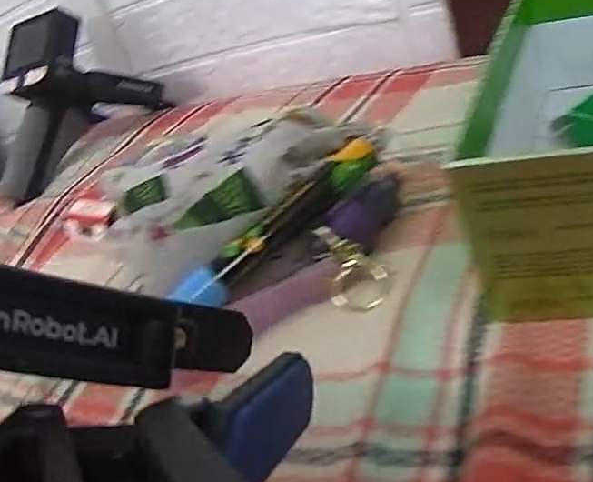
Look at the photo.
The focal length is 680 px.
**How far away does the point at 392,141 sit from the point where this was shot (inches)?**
16.0 in.

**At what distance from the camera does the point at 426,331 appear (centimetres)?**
24.6 cm.

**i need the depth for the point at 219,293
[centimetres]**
28.1 cm.

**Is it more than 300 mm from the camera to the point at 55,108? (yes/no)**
Yes.

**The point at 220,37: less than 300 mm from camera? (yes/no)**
No.

